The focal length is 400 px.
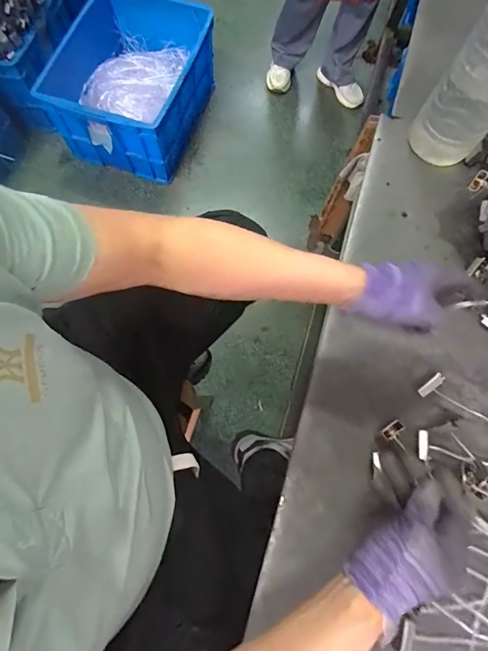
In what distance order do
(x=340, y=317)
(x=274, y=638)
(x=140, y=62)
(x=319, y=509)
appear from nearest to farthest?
(x=274, y=638)
(x=319, y=509)
(x=340, y=317)
(x=140, y=62)

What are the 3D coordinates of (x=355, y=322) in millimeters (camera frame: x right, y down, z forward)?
(156, -13, 556)

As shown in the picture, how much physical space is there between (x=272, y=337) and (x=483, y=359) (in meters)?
0.802

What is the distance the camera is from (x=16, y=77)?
1119 millimetres

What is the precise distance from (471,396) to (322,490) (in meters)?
0.227

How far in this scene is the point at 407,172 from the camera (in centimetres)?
60.1

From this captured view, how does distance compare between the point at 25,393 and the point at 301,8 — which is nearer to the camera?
the point at 25,393

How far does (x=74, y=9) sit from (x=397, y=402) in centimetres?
161.4

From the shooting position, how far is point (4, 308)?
235 mm

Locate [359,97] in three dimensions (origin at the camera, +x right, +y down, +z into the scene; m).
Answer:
(0.461, -0.911, 1.426)

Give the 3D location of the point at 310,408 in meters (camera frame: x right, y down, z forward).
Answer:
(0.084, 0.094, 0.519)

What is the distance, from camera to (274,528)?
513mm

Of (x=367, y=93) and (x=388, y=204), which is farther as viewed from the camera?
(x=367, y=93)

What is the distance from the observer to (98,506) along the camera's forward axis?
306 mm

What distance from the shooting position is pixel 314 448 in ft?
1.679

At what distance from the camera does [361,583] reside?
37.0cm

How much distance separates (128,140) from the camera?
1156mm

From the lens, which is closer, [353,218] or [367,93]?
[353,218]

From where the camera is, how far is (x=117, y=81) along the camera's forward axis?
127.5cm

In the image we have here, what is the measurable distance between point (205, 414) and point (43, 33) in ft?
4.201

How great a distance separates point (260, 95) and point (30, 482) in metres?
1.600

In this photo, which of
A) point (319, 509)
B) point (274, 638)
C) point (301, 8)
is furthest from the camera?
point (301, 8)

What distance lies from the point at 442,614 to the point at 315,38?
1559 mm
